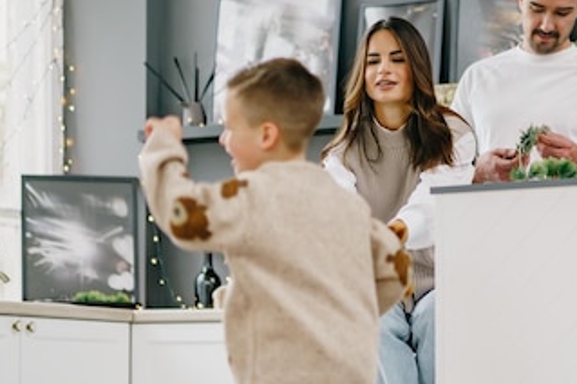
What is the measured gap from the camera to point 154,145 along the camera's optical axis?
9.13 feet

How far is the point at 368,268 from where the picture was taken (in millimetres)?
2917

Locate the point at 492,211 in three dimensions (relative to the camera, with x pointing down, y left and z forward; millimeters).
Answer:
(36, -393, 3269)

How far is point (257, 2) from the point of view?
21.0 ft

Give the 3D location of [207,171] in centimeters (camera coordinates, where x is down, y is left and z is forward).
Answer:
(-8, 31, 647)

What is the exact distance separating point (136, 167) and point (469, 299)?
3.41 metres

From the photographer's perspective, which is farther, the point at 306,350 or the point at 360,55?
the point at 360,55

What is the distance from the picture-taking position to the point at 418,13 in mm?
6096

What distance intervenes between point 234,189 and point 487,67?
60.3 inches

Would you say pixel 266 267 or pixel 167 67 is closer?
pixel 266 267

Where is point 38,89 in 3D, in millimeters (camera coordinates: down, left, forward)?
(-393, 961, 6594)

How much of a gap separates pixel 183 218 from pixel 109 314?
3.10 meters

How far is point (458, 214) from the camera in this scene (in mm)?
3305

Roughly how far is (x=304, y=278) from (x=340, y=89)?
3.39 metres

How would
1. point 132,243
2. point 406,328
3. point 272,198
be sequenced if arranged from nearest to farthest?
1. point 272,198
2. point 406,328
3. point 132,243

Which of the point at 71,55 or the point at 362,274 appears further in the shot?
the point at 71,55

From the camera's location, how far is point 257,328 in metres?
2.83

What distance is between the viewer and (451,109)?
12.9 ft

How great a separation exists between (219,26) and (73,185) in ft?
2.71

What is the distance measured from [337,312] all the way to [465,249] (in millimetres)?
521

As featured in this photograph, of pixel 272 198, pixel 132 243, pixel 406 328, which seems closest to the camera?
pixel 272 198

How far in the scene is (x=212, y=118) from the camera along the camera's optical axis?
646cm

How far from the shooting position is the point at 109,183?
250 inches
